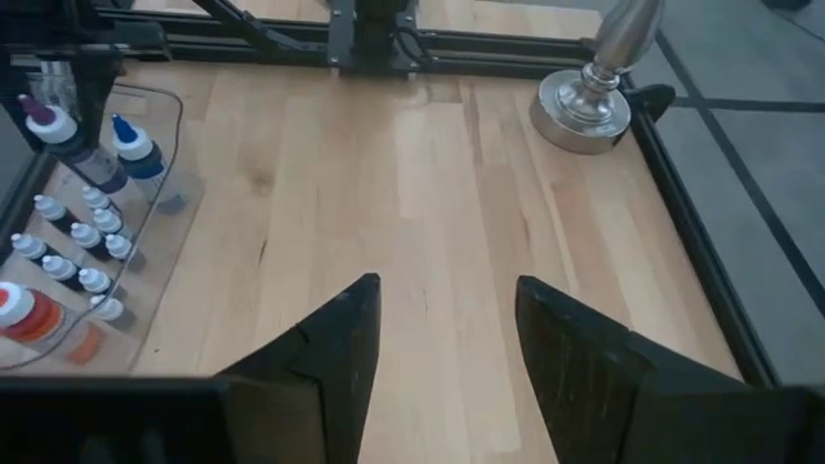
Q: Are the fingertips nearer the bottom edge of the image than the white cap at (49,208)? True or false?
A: True.
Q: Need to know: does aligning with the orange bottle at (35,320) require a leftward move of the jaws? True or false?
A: True
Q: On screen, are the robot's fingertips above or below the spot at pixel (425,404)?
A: The robot's fingertips appear above the spot at pixel (425,404) in the 2D image.
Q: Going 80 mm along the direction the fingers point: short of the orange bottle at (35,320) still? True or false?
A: True
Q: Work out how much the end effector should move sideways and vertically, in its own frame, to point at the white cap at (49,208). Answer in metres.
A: Go 0.348 m to the left and 0.061 m down.
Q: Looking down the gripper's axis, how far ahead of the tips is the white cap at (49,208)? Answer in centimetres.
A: About 27.2 cm along the axis.
